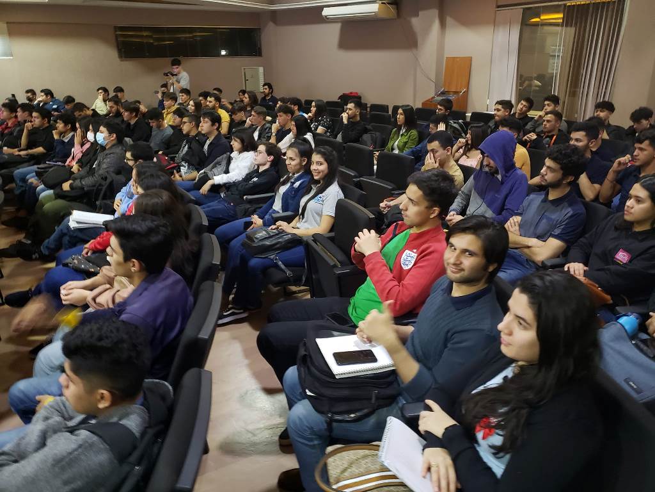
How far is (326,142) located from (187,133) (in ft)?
5.56

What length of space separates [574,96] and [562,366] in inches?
296

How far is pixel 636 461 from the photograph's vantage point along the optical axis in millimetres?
969

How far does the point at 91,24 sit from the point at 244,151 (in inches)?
326

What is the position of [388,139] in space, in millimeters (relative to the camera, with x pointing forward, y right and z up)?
(6020, 772, 1337)

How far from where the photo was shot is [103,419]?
124 centimetres

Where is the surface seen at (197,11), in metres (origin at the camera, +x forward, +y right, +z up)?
(11.50, -3.13, 5.64)

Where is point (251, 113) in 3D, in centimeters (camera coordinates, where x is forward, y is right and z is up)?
(717, -115, 199)

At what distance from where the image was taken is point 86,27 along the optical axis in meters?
10.2

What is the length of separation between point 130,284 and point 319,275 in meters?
1.08

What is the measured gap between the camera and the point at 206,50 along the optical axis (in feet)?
39.2

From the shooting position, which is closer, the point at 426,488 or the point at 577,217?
the point at 426,488

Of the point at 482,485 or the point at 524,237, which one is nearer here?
the point at 482,485

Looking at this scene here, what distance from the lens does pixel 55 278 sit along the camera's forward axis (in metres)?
2.58

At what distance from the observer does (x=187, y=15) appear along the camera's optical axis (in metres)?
11.3

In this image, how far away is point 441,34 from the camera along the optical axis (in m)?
8.75

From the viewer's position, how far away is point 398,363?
1483 millimetres

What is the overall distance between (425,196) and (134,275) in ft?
4.03

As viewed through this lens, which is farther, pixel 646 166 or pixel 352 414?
pixel 646 166

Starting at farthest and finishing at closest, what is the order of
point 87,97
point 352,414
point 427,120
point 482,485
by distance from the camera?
point 87,97, point 427,120, point 352,414, point 482,485

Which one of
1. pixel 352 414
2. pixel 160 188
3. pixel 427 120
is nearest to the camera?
pixel 352 414

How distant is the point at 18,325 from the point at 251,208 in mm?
1848

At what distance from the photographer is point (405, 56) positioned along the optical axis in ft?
31.0
